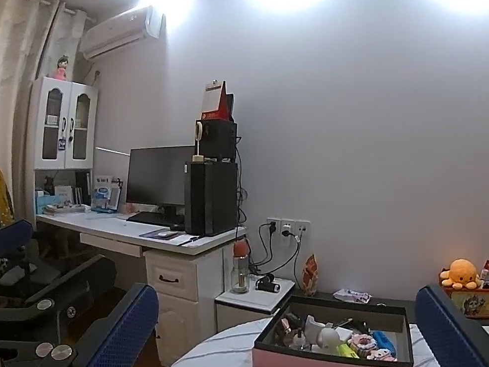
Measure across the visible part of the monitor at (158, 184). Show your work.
True size ≈ 35.2 cm
Endpoints: (156, 205), (162, 147)
Size in the image = √((162 - 156)² + (205 - 147)²) = 58 px
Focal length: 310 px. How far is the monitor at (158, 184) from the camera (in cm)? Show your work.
Depth = focal length × true size / size in the image = 310 × 35.2 / 58 = 188.1 cm
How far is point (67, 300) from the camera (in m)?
0.10
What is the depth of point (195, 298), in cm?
128.8
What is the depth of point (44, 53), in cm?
174.2
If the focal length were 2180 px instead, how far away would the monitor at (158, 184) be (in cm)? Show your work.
Depth = focal length × true size / size in the image = 2180 × 35.2 / 58 = 1323.0 cm
